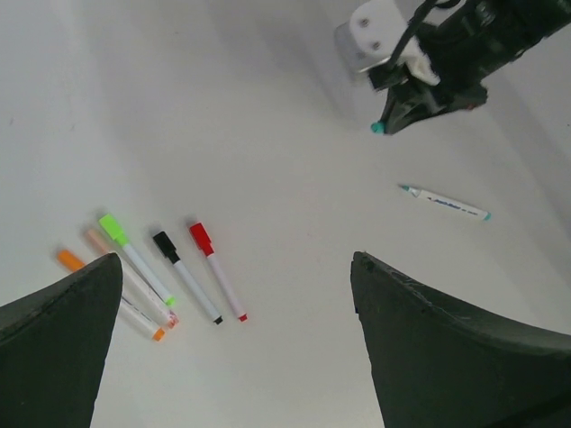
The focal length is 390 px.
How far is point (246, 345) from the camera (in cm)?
36.6
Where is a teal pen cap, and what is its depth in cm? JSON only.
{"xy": [376, 129], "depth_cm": 41.5}
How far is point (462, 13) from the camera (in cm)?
28.7
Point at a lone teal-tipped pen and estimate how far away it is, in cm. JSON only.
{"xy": [447, 204], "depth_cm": 46.1}
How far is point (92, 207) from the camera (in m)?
0.383
